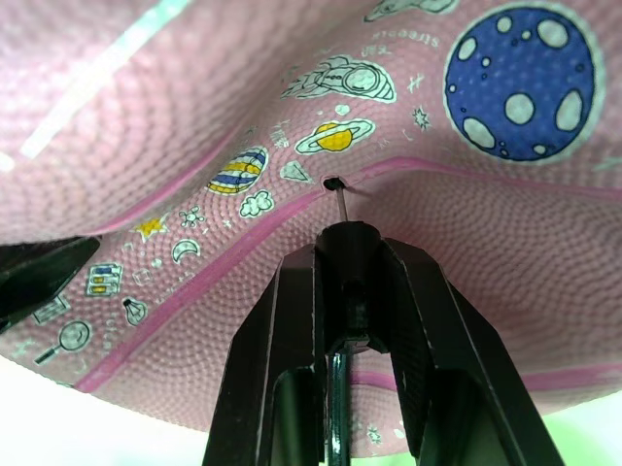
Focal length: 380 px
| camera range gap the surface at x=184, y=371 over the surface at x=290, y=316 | 4 centimeters |
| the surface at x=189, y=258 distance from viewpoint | 11 centimeters |
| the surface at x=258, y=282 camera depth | 11 centimeters |
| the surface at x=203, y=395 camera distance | 11 centimeters |
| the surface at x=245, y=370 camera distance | 6 centimeters |
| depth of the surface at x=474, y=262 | 9 centimeters |
